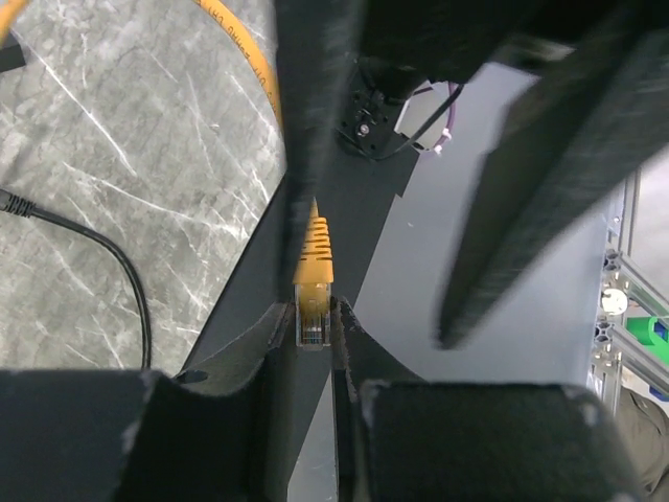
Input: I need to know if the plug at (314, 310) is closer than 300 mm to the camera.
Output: Yes.
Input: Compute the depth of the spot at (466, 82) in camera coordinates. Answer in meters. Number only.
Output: 0.127
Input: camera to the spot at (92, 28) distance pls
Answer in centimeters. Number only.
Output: 32.5
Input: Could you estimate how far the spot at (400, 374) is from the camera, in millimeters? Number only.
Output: 75
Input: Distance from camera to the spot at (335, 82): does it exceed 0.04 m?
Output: Yes.
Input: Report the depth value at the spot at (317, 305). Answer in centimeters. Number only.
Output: 13.5
